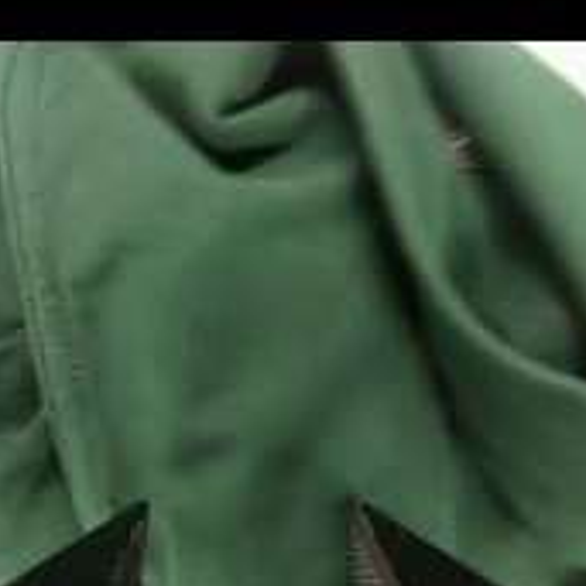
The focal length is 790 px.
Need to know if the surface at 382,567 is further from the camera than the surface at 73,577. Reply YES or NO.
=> YES
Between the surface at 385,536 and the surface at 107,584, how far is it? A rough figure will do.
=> 60 millimetres
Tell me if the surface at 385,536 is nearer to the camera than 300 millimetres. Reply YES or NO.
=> YES
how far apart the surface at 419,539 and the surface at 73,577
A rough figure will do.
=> 72 millimetres
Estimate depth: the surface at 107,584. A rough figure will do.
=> 145 millimetres
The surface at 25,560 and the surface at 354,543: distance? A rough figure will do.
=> 82 millimetres
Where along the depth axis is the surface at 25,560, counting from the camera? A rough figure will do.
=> 188 millimetres
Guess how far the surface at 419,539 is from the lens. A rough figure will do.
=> 164 millimetres
